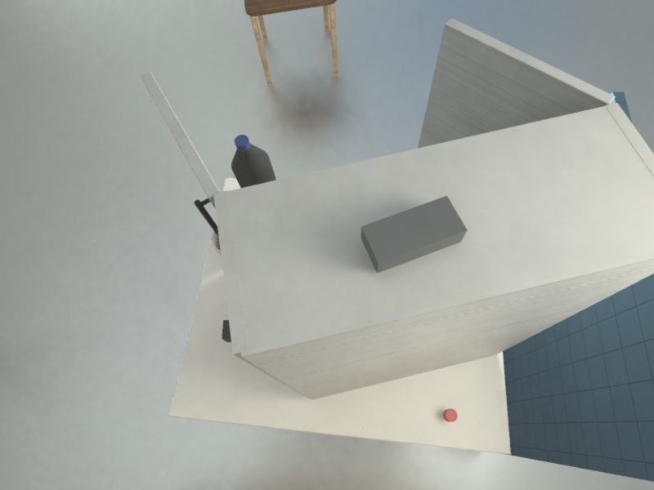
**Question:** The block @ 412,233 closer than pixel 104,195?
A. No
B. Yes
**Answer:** B.

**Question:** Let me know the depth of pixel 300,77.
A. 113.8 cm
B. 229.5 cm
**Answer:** B.

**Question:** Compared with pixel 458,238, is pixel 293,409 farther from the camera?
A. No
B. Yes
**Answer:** B.

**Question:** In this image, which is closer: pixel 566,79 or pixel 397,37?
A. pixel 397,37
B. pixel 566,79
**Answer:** B.

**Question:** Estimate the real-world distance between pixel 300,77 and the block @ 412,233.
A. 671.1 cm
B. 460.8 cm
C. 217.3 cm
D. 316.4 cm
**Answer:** C.

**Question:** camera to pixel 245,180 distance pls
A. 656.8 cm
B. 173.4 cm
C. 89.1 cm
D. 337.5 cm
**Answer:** C.

